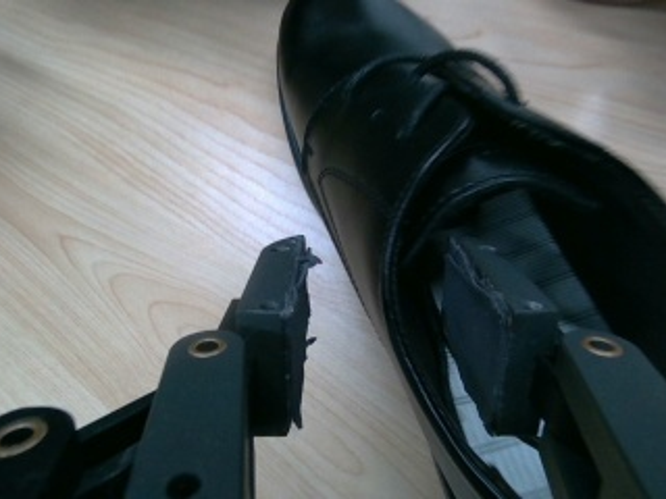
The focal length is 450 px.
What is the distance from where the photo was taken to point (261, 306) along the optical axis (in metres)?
0.076

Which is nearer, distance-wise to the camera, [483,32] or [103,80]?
[483,32]

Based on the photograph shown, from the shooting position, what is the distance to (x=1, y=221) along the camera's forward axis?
0.267 metres

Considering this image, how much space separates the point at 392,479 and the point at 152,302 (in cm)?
13.7

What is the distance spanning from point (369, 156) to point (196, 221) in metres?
0.136

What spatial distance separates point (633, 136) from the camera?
0.210 meters

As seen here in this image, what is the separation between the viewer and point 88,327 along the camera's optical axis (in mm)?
225

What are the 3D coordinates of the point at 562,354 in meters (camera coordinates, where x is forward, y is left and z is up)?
(0.069, -0.036, -0.016)

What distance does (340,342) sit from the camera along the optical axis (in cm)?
19.6

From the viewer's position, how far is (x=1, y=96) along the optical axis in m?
0.318

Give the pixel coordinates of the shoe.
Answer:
(390,115)

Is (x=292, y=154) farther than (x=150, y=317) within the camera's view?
Yes

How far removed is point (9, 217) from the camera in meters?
0.267

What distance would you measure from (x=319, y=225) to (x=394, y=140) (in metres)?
0.104

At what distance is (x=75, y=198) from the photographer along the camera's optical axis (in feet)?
0.862

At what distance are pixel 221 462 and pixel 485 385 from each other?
49mm

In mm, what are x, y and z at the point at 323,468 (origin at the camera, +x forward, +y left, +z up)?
(176, 4, -86)

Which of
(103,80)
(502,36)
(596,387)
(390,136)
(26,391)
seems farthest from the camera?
(103,80)
